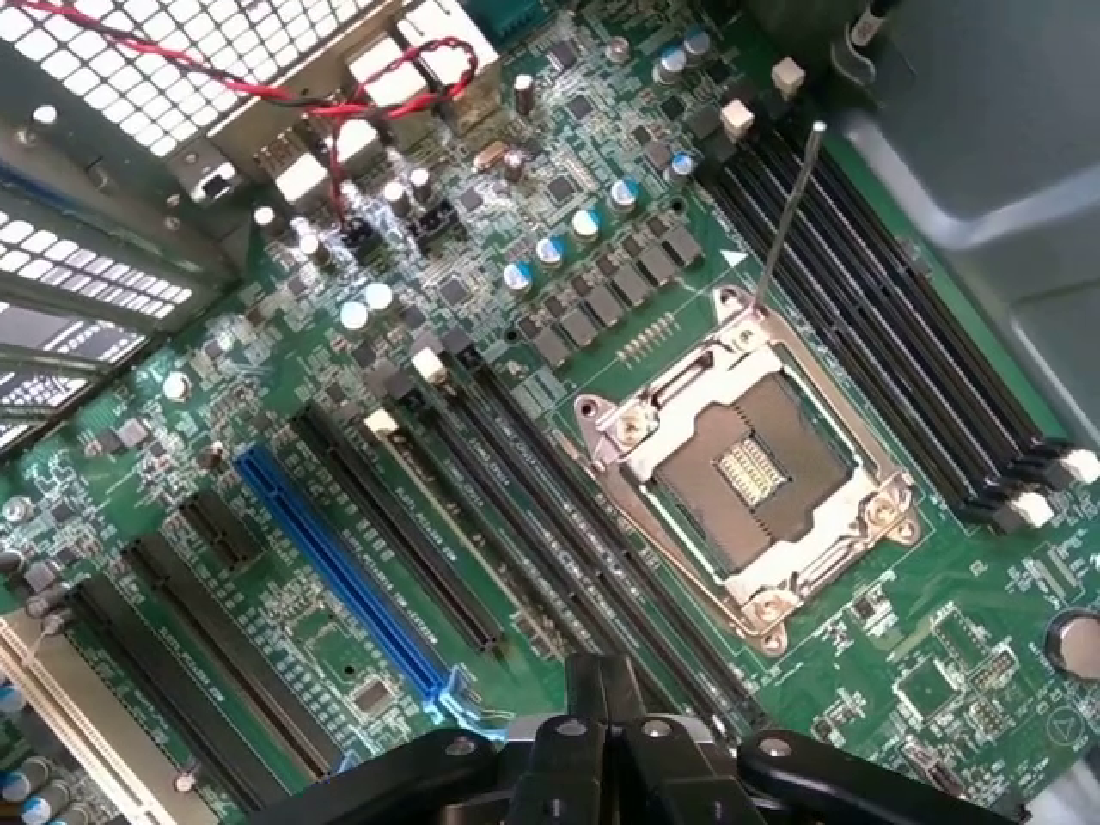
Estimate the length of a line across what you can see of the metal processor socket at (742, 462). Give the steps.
Actual size ~ 8.3 cm
Opposite edges: (667, 372), (836, 575)
Apparent size = sqrt((836 - 667)**2 + (575 - 372)**2) = 264 px
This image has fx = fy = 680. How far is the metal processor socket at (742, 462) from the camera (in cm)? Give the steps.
Depth = focal length * actual size / apparent size = 680 * 8.3 / 264 = 21.4 cm
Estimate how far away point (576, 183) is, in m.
0.212
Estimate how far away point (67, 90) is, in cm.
13.2
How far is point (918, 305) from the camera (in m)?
0.213
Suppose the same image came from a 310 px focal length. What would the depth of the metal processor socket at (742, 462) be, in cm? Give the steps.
Depth = focal length * actual size / apparent size = 310 * 8.3 / 264 = 9.7 cm
